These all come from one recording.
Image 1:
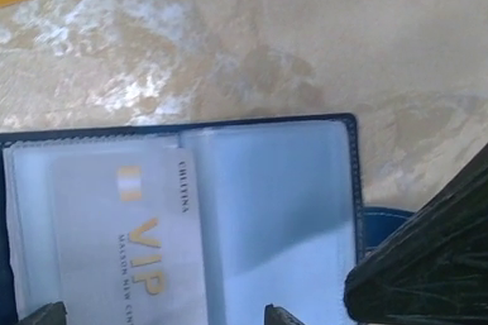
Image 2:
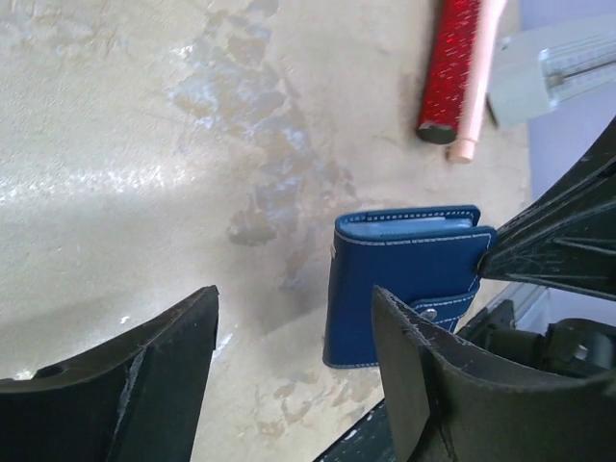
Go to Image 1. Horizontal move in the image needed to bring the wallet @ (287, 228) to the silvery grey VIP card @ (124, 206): left.
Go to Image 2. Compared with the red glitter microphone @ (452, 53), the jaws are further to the left in the image.
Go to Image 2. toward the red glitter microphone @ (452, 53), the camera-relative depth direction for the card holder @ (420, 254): farther
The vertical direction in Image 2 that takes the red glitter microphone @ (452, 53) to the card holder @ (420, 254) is down.
